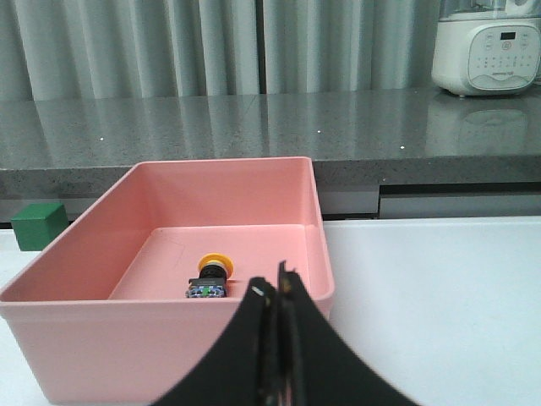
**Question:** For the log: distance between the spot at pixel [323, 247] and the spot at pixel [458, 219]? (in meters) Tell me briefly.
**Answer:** Roughly 0.357 m.

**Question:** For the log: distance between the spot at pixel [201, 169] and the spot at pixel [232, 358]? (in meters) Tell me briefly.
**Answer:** Roughly 0.504 m.

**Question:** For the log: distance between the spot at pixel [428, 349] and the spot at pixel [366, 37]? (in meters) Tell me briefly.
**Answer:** Roughly 0.931 m.

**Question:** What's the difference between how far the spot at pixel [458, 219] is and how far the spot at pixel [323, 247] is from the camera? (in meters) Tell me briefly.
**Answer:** 0.273 m, approximately.

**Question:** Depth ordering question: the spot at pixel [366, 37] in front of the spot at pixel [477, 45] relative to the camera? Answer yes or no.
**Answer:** No

